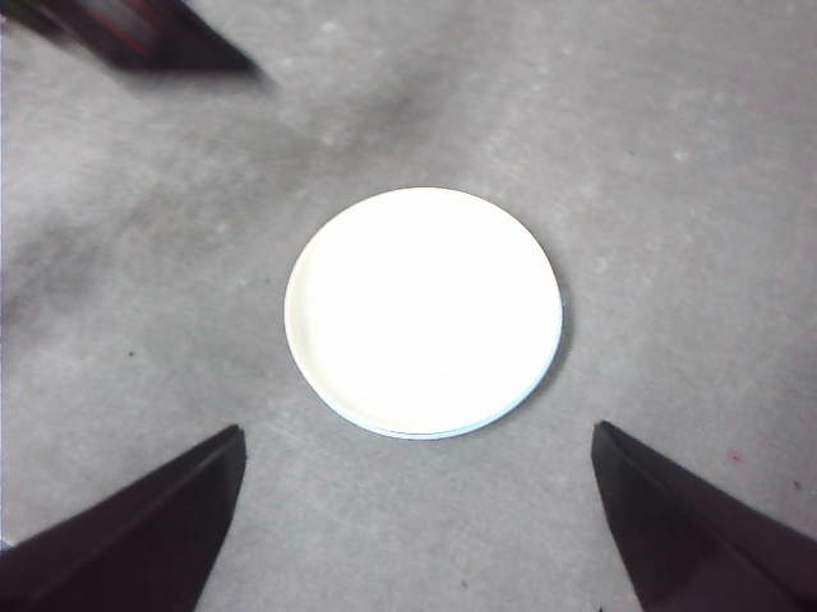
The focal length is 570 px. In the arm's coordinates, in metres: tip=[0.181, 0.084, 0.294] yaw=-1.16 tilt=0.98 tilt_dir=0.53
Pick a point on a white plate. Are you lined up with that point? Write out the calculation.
White plate: pixel (421, 313)
Where the gripper would land if lowered vertically: (492, 609)
Gap right in the image ≈ -0.040 m
Gap up in the image ≈ 0.205 m
Image right, in the arm's axes = (cos(yaw), sin(yaw)) = (cos(-1.16), sin(-1.16)) = (0.399, -0.917)
Image up, in the arm's axes = (-sin(yaw), cos(yaw)) = (0.917, 0.399)
Move = gap right × image right + gap up × image up = -0.040 × (0.399, -0.917) + 0.205 × (0.917, 0.399) = (0.172, 0.118) m
Target = tip + move = (0.181, 0.084) + (0.172, 0.118) = (0.353, 0.202) m
Distance to move = √(0.172² + 0.118²) = 0.209 m
Lined up (within 0.02 m)? 0.209 ≥ 0.02, so no
